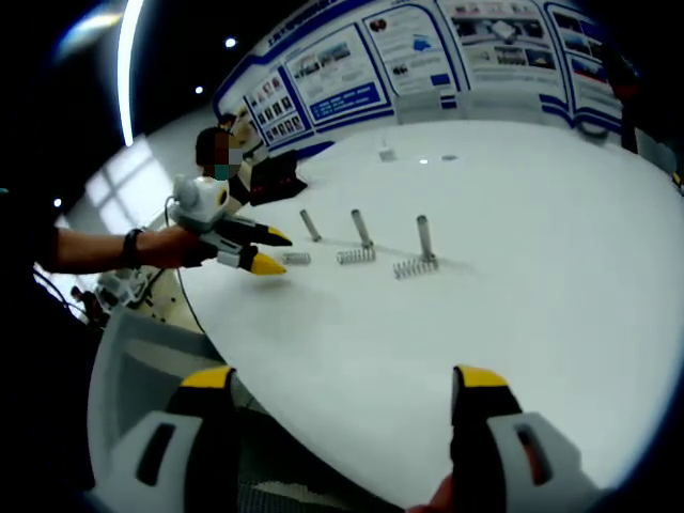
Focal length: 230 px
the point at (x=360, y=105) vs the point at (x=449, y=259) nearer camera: the point at (x=449, y=259)
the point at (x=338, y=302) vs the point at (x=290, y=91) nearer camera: the point at (x=338, y=302)
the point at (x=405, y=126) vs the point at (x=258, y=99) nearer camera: the point at (x=405, y=126)
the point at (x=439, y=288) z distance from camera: 22.0 cm
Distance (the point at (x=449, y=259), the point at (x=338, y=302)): 14.0 cm
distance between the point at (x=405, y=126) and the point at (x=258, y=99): 298.9 cm
